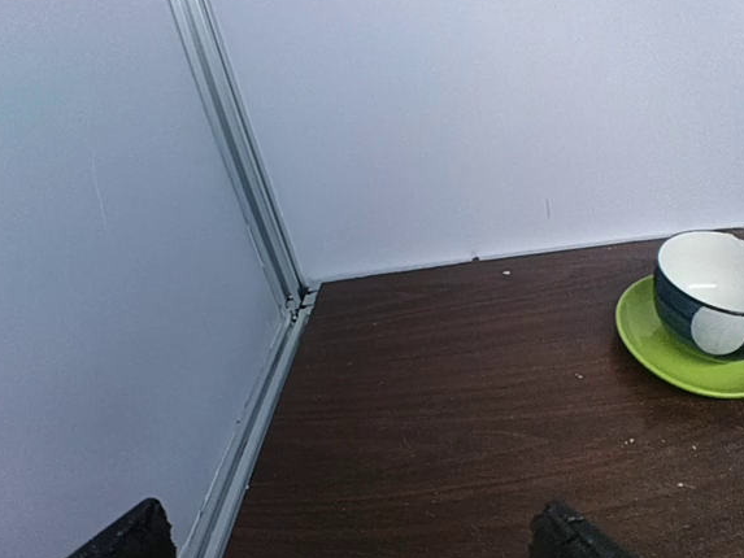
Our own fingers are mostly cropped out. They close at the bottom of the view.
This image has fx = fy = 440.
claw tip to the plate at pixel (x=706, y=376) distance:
286 millimetres
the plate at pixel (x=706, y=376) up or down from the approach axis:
down
